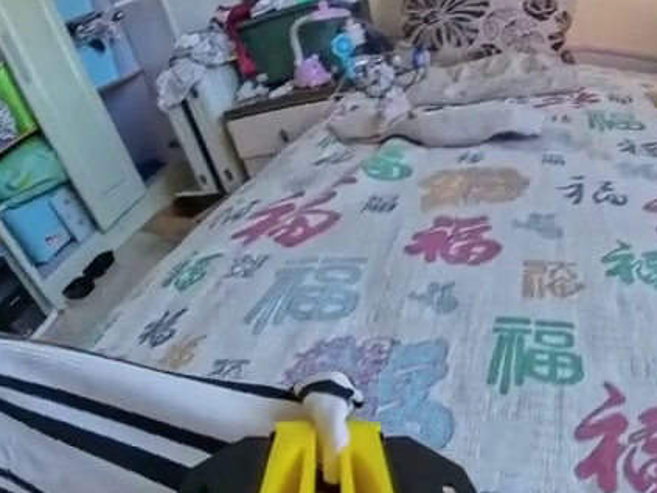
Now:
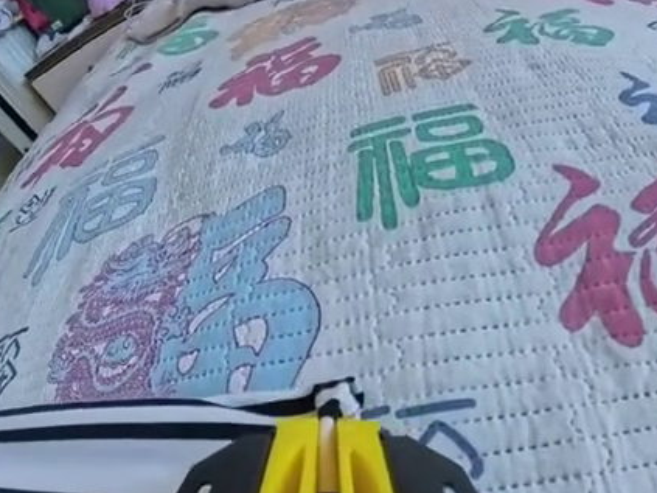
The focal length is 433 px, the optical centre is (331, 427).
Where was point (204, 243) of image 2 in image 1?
[390, 360]
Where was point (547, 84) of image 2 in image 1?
[623, 320]
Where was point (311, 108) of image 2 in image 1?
[474, 287]
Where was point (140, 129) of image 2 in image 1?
[346, 242]
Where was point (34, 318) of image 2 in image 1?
[255, 358]
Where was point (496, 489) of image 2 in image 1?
out of view
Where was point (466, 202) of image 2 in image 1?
[548, 391]
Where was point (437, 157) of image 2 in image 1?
[541, 357]
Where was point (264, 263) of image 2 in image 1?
[427, 389]
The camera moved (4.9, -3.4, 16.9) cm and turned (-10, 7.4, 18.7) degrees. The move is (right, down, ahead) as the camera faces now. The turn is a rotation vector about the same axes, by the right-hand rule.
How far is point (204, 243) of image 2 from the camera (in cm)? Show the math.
Same point in image 1: (390, 360)
Lens distortion: too large to triangulate
Depth by eye ≈ 25.3 cm
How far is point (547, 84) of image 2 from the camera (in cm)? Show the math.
Same point in image 1: (623, 320)
Lens distortion: too large to triangulate
Depth by eye ≈ 21.2 cm
